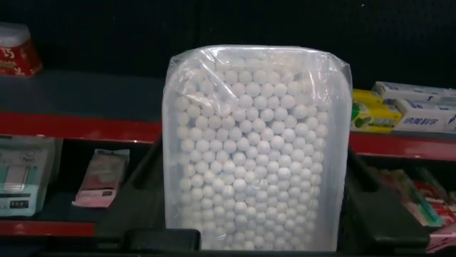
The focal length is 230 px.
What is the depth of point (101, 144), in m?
0.840
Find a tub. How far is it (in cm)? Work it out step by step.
Position in the image: (18, 48)
Edge pixels: (21, 24), (21, 76)
Size in the image = 76 − 24 = 52 px
Physical size ≈ 9.7 cm
Depth = focal length × physical size ÷ size in the image = 230 × 9.7 ÷ 52 = 42.9 cm
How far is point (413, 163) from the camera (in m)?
0.936
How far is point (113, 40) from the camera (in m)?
0.562
